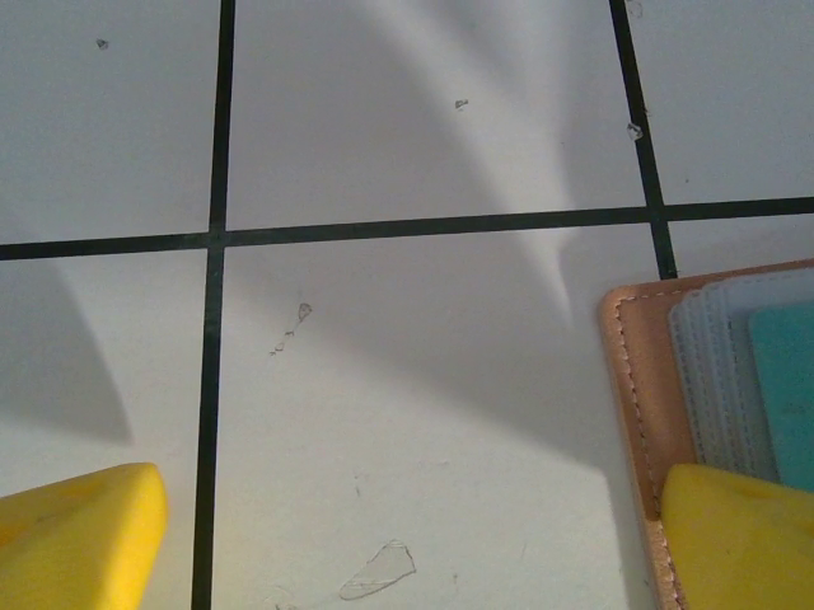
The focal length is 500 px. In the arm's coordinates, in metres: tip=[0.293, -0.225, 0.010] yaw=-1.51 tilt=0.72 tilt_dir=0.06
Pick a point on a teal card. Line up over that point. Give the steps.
Teal card: at (786, 394)
Where the gripper would land: (411, 487)
Error right in the image ~ 0.069 m
Error up in the image ~ 0.017 m
Image right, in the arm's axes = (cos(yaw), sin(yaw)) = (cos(-1.51), sin(-1.51)) = (0.061, -0.998)
Image up, in the arm's axes = (-sin(yaw), cos(yaw)) = (0.998, 0.061)
Move = error right * image right + error up * image up = 0.069 * (0.061, -0.998) + 0.017 * (0.998, 0.061) = (0.021, -0.068) m
Target = tip + move = (0.293, -0.225) + (0.021, -0.068) = (0.314, -0.293) m
Length of the move = sqrt(0.021**2 + (-0.068)**2) = 0.071 m
Lined up to begin with (within 0.02 m)? 0.071 >= 0.02, so no
